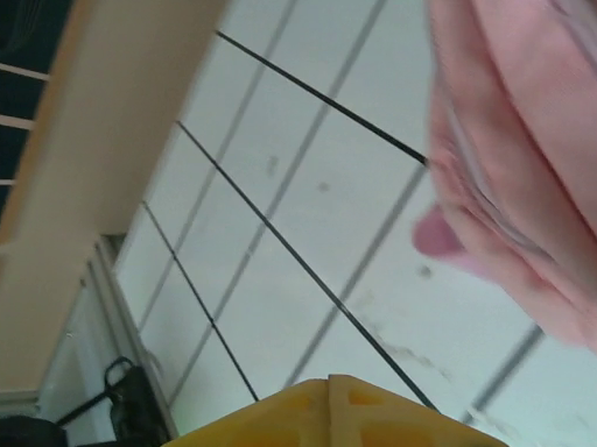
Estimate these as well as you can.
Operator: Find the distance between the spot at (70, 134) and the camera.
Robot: Estimated at 20.5 inches.
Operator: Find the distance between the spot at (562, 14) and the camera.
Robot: Estimated at 4.9 inches.
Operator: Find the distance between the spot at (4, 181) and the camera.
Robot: Estimated at 20.3 inches.
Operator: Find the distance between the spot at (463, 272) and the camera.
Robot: Estimated at 8.9 inches.
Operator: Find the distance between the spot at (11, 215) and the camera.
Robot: Estimated at 21.2 inches.
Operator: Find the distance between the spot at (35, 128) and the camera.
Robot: Estimated at 19.8 inches.
